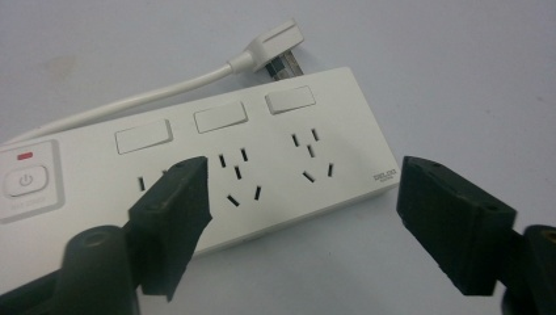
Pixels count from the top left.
Input: Is the strip at (262, 163) in front of pixel (468, 127), as seen from the camera?
Output: Yes.
Input: Is pixel (262, 280) in front of pixel (466, 88), as seen from the camera?
Output: Yes.
Input: Is the plug at (278, 42) in front of pixel (13, 215), as seen from the camera?
Output: No.
Input: Is pixel (241, 223) in front of pixel (390, 28), as seen from the camera?
Output: Yes.
Input: Distance of pixel (286, 156) from the lens in centimeters?
Output: 16.4
